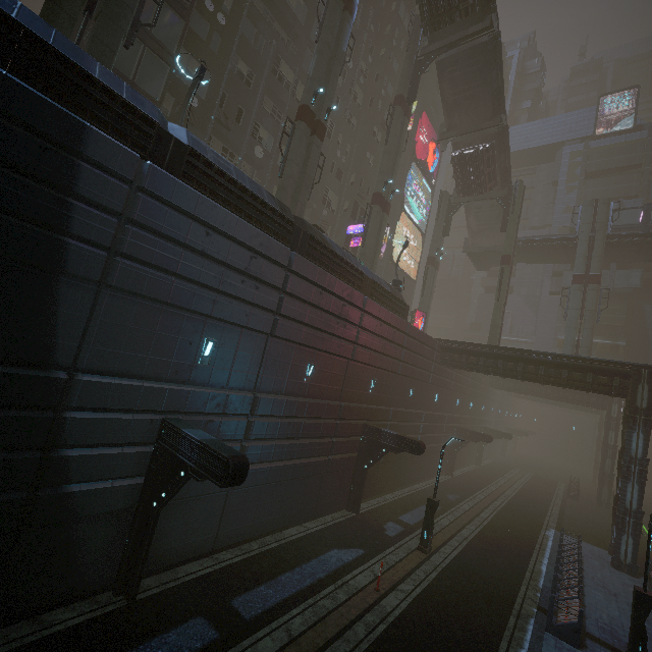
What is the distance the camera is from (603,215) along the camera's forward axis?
3212cm

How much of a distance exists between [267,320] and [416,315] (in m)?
26.7

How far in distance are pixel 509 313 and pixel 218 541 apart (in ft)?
167

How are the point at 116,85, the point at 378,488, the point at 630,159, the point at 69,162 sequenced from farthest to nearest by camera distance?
the point at 630,159 > the point at 378,488 > the point at 116,85 > the point at 69,162

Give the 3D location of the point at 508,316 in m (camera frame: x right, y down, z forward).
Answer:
(28.29, -1.50, 50.44)

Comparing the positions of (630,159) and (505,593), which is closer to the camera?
(505,593)

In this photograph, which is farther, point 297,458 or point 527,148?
point 527,148

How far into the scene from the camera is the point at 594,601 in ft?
49.0

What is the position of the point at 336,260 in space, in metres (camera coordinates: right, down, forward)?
(0.55, -3.36, 16.66)

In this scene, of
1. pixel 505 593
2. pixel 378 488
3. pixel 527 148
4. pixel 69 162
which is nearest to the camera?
pixel 69 162

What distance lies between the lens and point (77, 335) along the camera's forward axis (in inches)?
325

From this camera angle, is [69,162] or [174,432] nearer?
[69,162]

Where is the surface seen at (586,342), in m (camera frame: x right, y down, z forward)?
(24.38, 1.57, 30.53)

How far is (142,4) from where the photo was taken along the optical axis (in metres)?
12.4

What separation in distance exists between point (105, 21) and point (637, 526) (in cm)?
3506

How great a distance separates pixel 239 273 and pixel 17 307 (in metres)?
6.06

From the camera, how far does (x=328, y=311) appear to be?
1566 cm

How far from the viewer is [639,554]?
74.1 ft

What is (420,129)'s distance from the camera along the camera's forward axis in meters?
42.8

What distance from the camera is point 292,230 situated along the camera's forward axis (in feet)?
46.2

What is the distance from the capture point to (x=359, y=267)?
18516 millimetres

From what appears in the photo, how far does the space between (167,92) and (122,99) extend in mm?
14109

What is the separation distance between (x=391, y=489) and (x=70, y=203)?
24.3 meters
